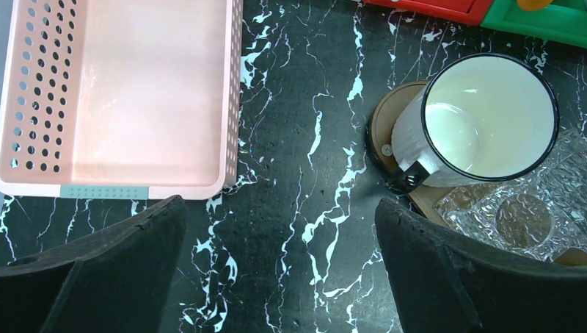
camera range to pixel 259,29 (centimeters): 36.0
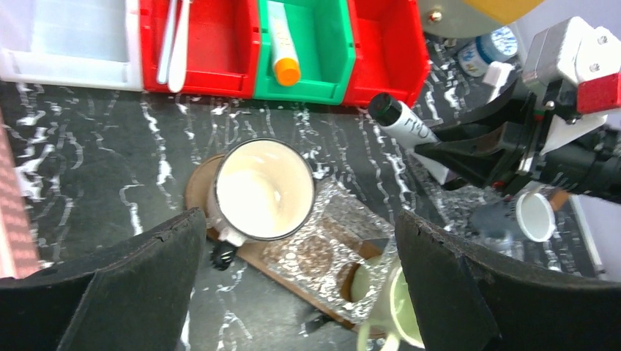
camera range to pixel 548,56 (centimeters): 18.9
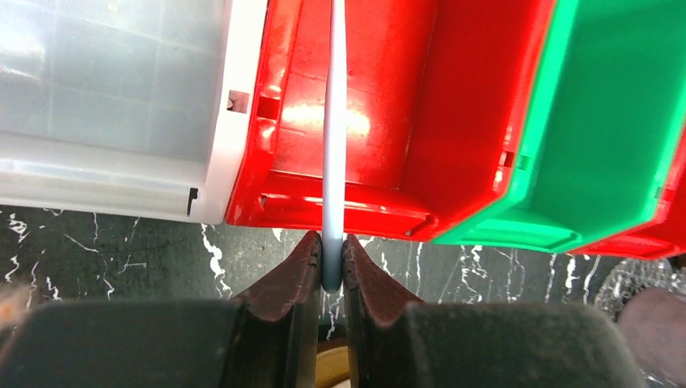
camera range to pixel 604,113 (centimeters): 22.9
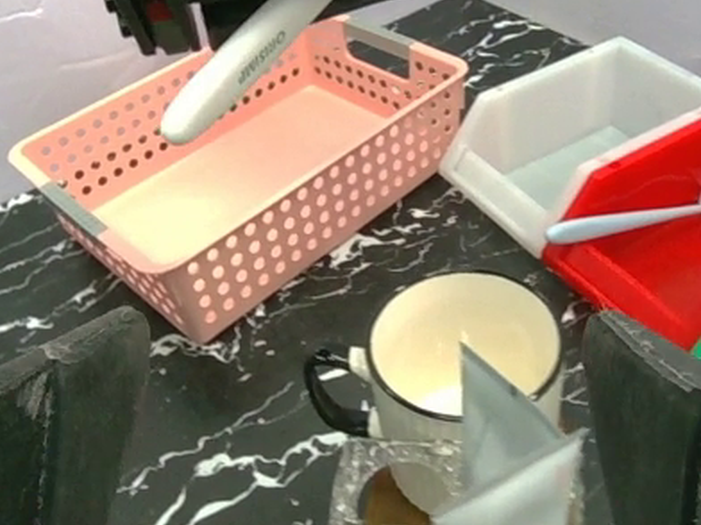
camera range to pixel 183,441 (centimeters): 47.5
